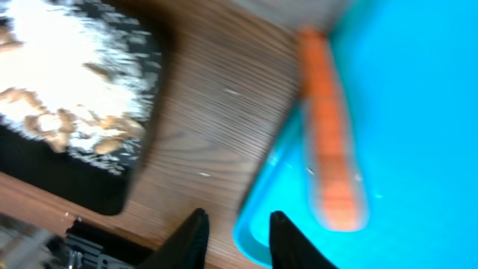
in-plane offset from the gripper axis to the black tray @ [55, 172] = left by 183 mm; down by 67 mm
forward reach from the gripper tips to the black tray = 128 mm
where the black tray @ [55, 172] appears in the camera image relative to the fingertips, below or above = above
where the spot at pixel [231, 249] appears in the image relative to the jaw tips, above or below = below
